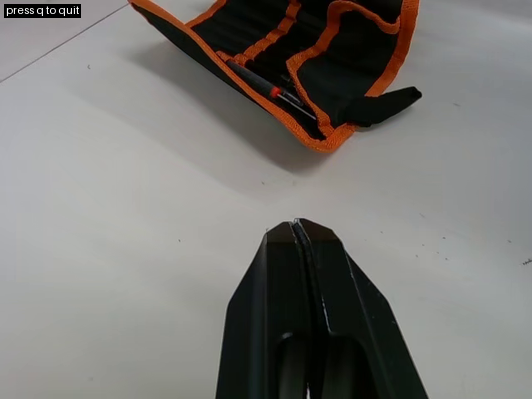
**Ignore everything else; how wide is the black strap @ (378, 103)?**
Just about 1.7 centimetres.

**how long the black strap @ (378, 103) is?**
That's around 5.1 centimetres.

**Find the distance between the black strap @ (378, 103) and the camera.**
The depth is 21.4 centimetres.

